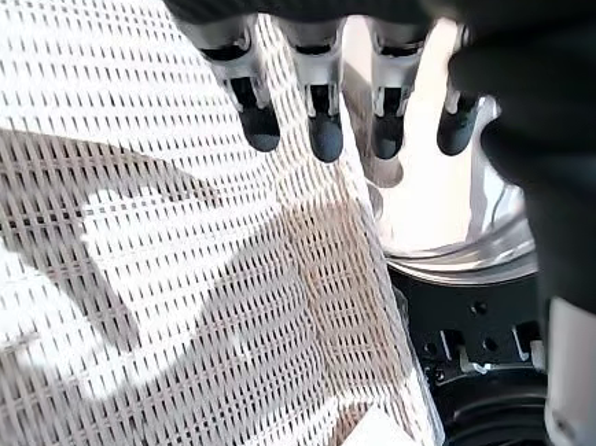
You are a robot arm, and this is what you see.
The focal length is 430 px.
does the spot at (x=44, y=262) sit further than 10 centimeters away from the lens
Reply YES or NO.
YES

